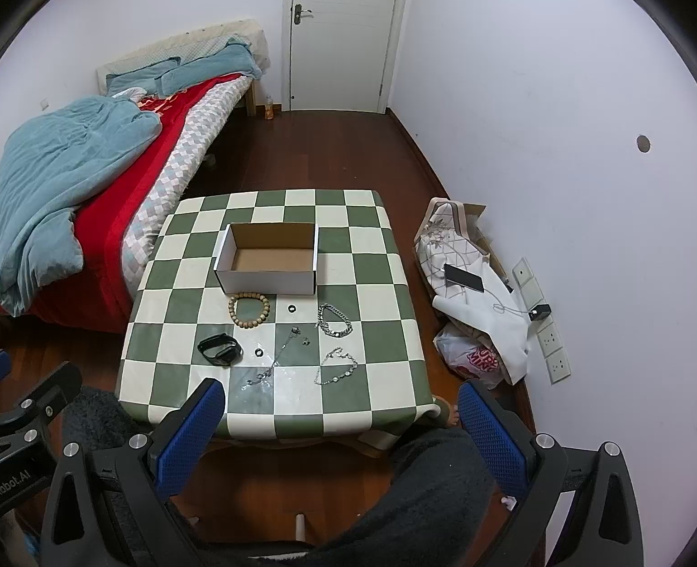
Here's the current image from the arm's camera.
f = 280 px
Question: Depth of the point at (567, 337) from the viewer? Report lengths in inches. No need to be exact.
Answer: 25 inches

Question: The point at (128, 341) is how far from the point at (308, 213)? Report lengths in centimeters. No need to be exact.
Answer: 49 centimeters

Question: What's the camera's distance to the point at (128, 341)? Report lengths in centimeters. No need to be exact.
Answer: 41 centimeters

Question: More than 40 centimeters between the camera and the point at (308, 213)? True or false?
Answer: True

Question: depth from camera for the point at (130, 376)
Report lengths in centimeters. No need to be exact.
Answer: 37 centimeters

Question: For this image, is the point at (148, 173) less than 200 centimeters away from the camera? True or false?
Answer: True

